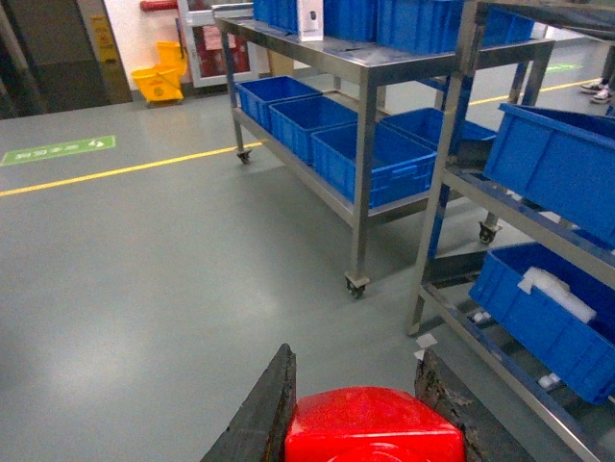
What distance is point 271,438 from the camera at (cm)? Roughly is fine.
7 centimeters

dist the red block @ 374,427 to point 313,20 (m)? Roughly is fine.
1.66 meters

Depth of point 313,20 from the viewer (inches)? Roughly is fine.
58 inches

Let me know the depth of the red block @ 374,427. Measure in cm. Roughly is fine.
7 centimeters

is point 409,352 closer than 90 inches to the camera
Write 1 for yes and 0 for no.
1

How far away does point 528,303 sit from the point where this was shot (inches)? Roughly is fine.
40 inches

